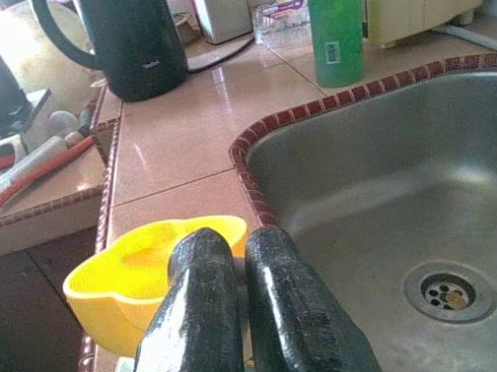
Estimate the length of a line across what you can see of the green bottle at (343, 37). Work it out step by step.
True size ≈ 5.6 cm
Edges: (313, 39), (362, 37)
Apparent size = √((362 - 313)² + (39 - 37)²) = 49 px
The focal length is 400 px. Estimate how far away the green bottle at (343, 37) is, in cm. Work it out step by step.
Depth = focal length × true size / apparent size = 400 × 5.6 / 49 = 45.7 cm
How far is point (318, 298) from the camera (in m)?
0.068
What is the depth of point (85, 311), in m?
0.194
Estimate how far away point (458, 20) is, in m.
0.516
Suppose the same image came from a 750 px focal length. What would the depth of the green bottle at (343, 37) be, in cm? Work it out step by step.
Depth = focal length × true size / apparent size = 750 × 5.6 / 49 = 85.7 cm
